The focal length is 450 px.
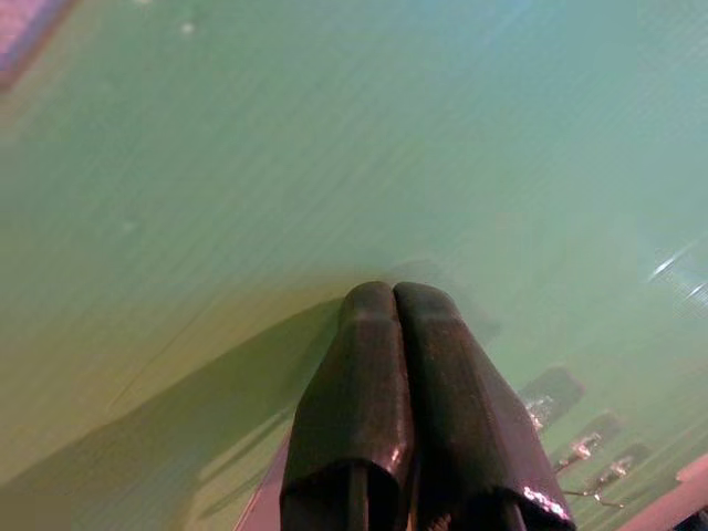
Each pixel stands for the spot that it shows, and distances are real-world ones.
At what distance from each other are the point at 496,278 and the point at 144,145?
8.6 centimetres

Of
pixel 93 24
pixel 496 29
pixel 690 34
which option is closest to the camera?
pixel 93 24

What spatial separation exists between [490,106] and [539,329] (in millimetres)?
74

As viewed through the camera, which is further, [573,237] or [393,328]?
[573,237]

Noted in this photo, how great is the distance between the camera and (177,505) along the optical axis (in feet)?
0.379

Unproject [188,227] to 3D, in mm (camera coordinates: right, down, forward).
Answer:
(-30, -7, 79)

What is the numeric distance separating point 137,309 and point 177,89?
3.9 centimetres

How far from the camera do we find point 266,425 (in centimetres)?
11.2

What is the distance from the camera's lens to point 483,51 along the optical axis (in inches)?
3.32

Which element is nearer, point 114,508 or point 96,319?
point 96,319

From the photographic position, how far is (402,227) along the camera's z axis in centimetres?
9.7

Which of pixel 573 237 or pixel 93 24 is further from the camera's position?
pixel 573 237

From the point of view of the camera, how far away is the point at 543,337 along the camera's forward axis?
0.139 metres

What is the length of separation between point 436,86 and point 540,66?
0.95 inches

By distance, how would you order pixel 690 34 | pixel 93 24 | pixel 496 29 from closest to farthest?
pixel 93 24 < pixel 496 29 < pixel 690 34

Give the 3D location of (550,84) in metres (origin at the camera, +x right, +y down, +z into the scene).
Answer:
(0.040, -0.038, 0.094)

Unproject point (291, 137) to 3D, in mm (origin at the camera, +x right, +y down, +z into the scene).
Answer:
(-12, -22, 79)

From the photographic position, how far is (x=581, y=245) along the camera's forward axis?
4.88 inches

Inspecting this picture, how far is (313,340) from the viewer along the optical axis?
104mm

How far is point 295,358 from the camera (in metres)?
0.104

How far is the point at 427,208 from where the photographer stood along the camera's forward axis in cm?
9.7
